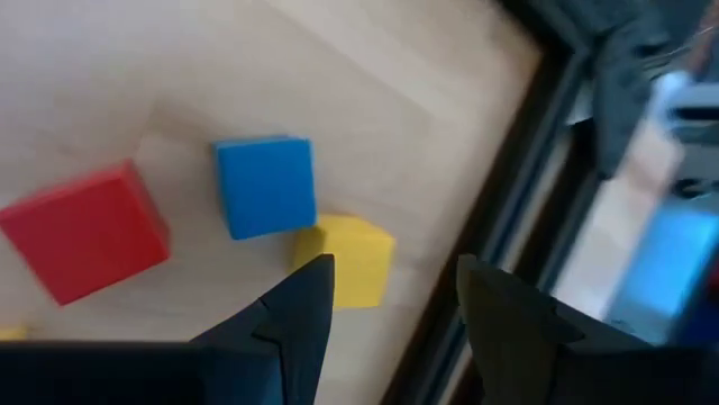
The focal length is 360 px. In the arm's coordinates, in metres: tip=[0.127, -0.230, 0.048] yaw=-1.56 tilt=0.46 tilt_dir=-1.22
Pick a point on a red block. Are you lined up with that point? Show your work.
Red block: at (85, 230)
Spot straight below the gripper: (354, 239)
Error right in the image ≈ -0.081 m
Error up in the image ≈ 0.014 m
Image right, in the arm's axes = (cos(yaw), sin(yaw)) = (cos(-1.56), sin(-1.56)) = (0.011, -1.000)
Image up, in the arm's axes = (-sin(yaw), cos(yaw)) = (1.000, 0.011)
Move = error right · image right + error up · image up = -0.081 · (0.011, -1.000) + 0.014 · (1.000, 0.011) = (0.013, 0.081) m
Goal = tip + move = (0.127, -0.230) + (0.013, 0.081) = (0.140, -0.149) m
Length of the move = √(0.013² + 0.081²) = 0.082 m
Lined up (within 0.02 m)? 0.082 ≥ 0.02, so no
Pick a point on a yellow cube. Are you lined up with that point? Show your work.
Yellow cube: at (343, 235)
Spot straight below the gripper: (354, 239)
Error right in the image ≈ -0.005 m
Error up in the image ≈ 0.002 m
Image right, in the arm's axes = (cos(yaw), sin(yaw)) = (cos(-1.56), sin(-1.56)) = (0.011, -1.000)
Image up, in the arm's axes = (-sin(yaw), cos(yaw)) = (1.000, 0.011)
Move = error right · image right + error up · image up = -0.005 · (0.011, -1.000) + 0.002 · (1.000, 0.011) = (0.002, 0.005) m
Goal = tip + move = (0.127, -0.230) + (0.002, 0.005) = (0.129, -0.225) m
Length of the move = √(0.002² + 0.005²) = 0.005 m
Lined up (within 0.02 m)? 0.005 < 0.02, so yes
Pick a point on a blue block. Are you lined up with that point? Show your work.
Blue block: at (265, 180)
Spot straight below the gripper: (354, 239)
Error right in the image ≈ -0.032 m
Error up in the image ≈ 0.024 m
Image right, in the arm's axes = (cos(yaw), sin(yaw)) = (cos(-1.56), sin(-1.56)) = (0.011, -1.000)
Image up, in the arm's axes = (-sin(yaw), cos(yaw)) = (1.000, 0.011)
Move = error right · image right + error up · image up = -0.032 · (0.011, -1.000) + 0.024 · (1.000, 0.011) = (0.024, 0.032) m
Goal = tip + move = (0.127, -0.230) + (0.024, 0.032) = (0.151, -0.198) m
Length of the move = √(0.024² + 0.032²) = 0.040 m
Lined up (within 0.02 m)? 0.040 ≥ 0.02, so no
